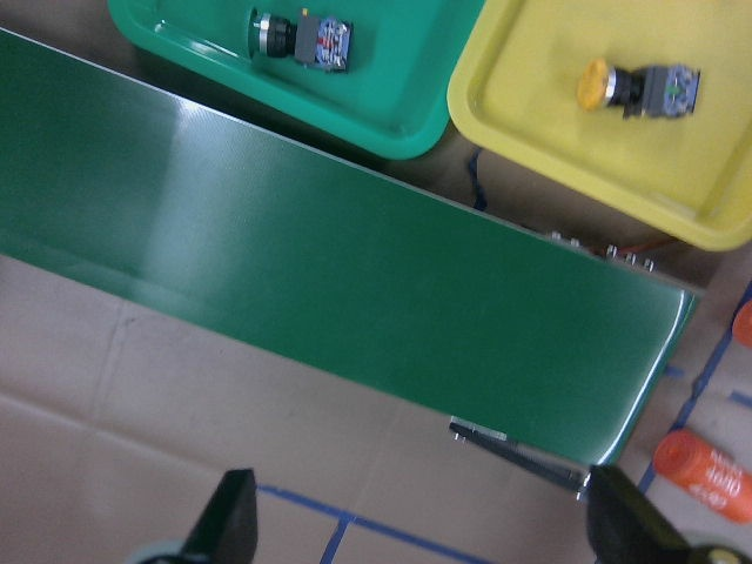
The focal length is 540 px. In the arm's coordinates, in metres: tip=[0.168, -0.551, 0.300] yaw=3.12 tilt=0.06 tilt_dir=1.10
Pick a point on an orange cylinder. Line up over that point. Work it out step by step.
Orange cylinder: at (685, 458)
Going straight down, the gripper lands at: (404, 316)
Offset right in the image ≈ 0.239 m
Offset up in the image ≈ -0.138 m
Image right, in the arm's axes = (cos(yaw), sin(yaw)) = (cos(3.12), sin(3.12)) = (-1.000, 0.022)
Image up, in the arm's axes = (-sin(yaw), cos(yaw)) = (-0.022, -1.000)
Move = offset right × image right + offset up × image up = 0.239 × (-1.000, 0.022) + (-0.138) × (-0.022, -1.000) = (-0.236, 0.143) m
New position = tip + move = (0.168, -0.551) + (-0.236, 0.143) = (-0.068, -0.408) m
Distance to move = √((-0.236)² + 0.143²) = 0.276 m
Lined up before moving (within 0.02 m)? 0.276 ≥ 0.02, so no
